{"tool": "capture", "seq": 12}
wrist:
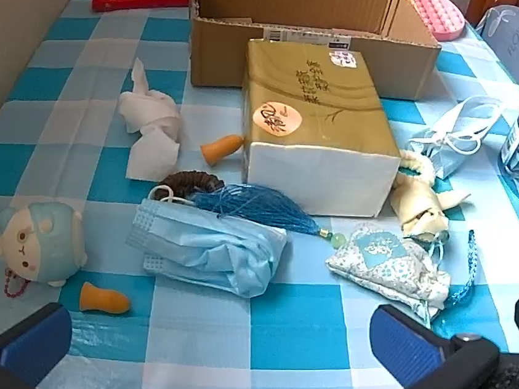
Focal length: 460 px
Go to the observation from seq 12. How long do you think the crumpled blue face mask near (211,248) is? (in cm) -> 8.4 cm
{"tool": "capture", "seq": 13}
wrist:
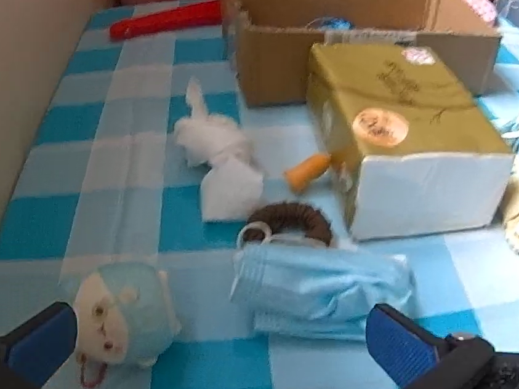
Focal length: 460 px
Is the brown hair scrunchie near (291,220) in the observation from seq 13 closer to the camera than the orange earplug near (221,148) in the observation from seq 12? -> Yes
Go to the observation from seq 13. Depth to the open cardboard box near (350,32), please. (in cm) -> 30.9 cm
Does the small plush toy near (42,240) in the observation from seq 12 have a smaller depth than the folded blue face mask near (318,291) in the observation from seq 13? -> No
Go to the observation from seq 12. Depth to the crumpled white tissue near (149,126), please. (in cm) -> 32.4 cm
